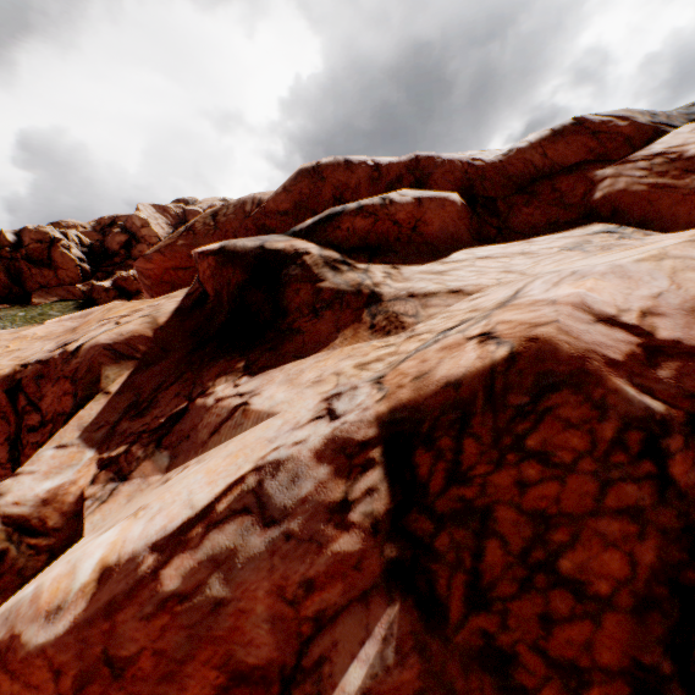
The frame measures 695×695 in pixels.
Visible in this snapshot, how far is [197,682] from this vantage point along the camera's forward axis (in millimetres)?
4809

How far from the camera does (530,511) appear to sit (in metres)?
4.34

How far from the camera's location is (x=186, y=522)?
222 inches

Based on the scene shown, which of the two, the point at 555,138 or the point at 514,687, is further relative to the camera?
the point at 555,138

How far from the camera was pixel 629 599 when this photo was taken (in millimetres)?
3715

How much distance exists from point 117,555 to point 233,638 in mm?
2063

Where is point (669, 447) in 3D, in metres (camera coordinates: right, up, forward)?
(3.30, -1.02, 3.96)

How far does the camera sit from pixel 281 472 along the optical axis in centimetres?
583

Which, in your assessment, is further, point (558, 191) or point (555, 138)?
point (555, 138)

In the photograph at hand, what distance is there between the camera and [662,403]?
13.8 feet

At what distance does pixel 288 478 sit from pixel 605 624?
3.93m

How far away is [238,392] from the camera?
1023 centimetres

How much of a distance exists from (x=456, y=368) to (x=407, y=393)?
86cm

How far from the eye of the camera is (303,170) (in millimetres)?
20021

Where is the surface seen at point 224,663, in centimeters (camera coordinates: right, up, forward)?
(-148, -379, 481)

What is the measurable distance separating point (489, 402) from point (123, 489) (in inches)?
355

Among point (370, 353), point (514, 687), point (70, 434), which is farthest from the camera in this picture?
point (70, 434)

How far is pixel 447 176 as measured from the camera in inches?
698

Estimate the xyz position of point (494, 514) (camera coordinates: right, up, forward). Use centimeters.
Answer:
(170, -193, 454)

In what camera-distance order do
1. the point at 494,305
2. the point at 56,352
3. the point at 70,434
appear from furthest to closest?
the point at 56,352 > the point at 70,434 > the point at 494,305

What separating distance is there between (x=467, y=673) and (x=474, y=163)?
61.5ft

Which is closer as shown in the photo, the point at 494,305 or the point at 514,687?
the point at 514,687

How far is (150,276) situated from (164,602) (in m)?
22.5
